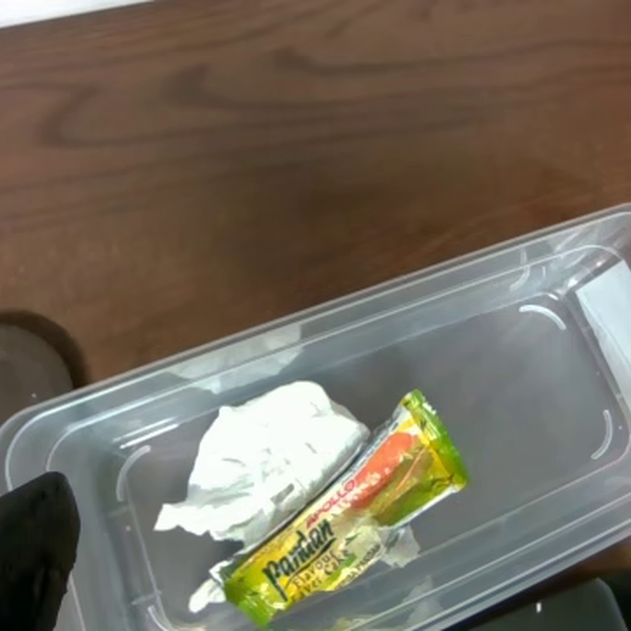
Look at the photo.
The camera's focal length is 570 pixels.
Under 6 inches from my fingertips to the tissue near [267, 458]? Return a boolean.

false

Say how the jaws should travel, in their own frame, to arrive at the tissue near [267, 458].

1.6 inches left / 4.7 inches down / 6.4 inches forward

